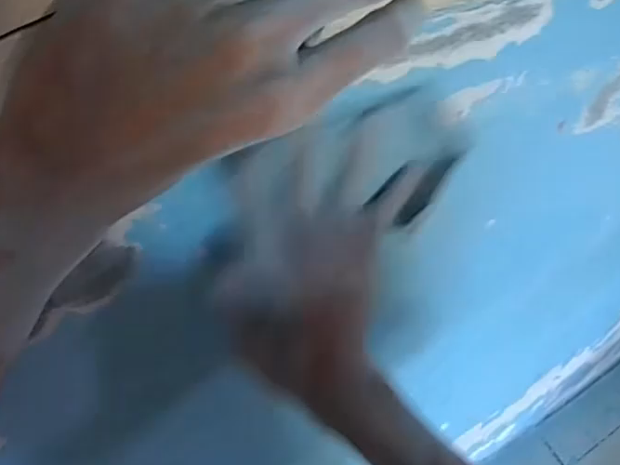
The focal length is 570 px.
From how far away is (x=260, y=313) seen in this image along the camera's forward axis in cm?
26.7

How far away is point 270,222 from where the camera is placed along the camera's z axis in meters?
0.25

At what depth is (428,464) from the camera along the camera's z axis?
319mm

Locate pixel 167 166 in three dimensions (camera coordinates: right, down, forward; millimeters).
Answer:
(-42, -20, 164)

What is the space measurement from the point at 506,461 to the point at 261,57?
1.51 m

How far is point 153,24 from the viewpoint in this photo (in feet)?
0.47

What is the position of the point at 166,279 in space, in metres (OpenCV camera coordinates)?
(-0.068, 0.021, 0.263)

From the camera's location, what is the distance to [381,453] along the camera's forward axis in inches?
12.50

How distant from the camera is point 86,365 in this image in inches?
11.17

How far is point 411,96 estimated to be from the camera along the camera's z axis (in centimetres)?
26.7

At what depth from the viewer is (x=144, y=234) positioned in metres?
0.24

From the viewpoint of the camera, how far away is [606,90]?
0.36 meters

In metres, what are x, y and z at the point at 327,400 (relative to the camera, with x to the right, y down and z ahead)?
(0.009, 0.093, 0.307)
